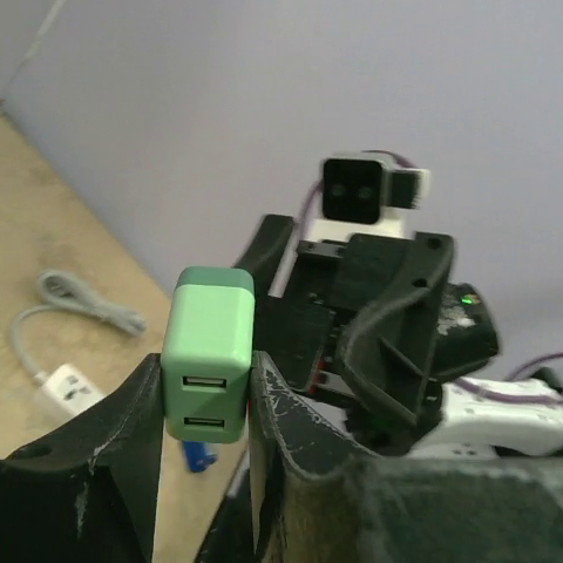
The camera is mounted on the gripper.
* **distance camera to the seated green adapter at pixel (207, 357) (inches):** 5.0
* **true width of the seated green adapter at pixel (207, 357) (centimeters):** 2.5
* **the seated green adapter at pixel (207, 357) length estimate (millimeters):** 56
